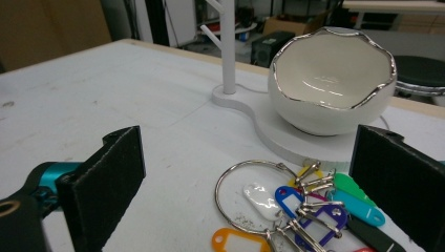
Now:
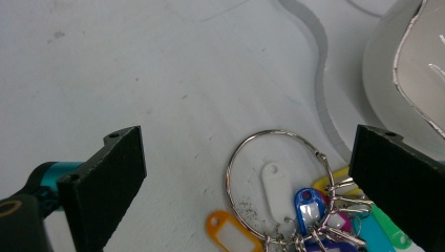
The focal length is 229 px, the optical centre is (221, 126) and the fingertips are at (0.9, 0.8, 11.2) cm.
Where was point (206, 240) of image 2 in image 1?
out of view
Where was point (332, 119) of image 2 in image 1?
[278, 144]
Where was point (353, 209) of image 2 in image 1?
[321, 186]
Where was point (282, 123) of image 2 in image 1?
[245, 159]
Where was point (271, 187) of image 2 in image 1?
[255, 199]
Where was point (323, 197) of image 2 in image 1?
[296, 190]
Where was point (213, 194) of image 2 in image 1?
[211, 220]
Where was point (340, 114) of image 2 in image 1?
[279, 138]
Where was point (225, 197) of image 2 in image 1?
[221, 218]
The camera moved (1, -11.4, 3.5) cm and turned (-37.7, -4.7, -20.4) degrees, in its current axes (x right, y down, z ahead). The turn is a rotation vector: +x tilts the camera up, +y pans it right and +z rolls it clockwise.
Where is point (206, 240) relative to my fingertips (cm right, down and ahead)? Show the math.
Match in image 1: out of view, so can't triangulate
Depth ~ 16.9 cm
Right of the camera = (x - centre x) * depth / focal length = (206 - 221) * 16.9 / 229 = -1.1 cm
Down from the camera = (y - centre y) * depth / focal length = (240 - 126) * 16.9 / 229 = 8.4 cm
From the fingertips = (right, down, depth) - fingertips = (-1.1, 8.4, 16.9) - (0.9, 0.8, 11.2) = (-2.0, 7.6, 5.7) cm
Is that point where the fingertips would close? no
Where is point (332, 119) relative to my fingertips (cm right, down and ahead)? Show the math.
Match in image 1: (278, 144)
Lens distortion: small
Corrected for the turn = (278, 144) rotated by (37.7, 4.7, 20.4) degrees = (328, 7)
Disparity in y = 7 - 119 = -112 px
Pixels from centre = 7 - 126 = -119 px
Depth = (focal length * move down - pixels from centre * move ahead) / disparity = (229 * (-11.4) - (-119) * 3.5) / (-112) = (-2610.6 - (-416.5)) / (-112) = -2194.1 / (-112) = 19.6 cm
Right of the camera = (x - centre x) * depth / focal length = (332 - 221) * 19.6 / 229 = 9.5 cm
Down from the camera = (y - centre y) * depth / focal length = (119 - 126) * 19.6 / 229 = -0.6 cm
From the fingertips = (right, down, depth) - fingertips = (9.5, -0.6, 19.6) - (0.9, 0.8, 11.2) = (8.6, -1.4, 8.4) cm
Is that point where the fingertips would close? no
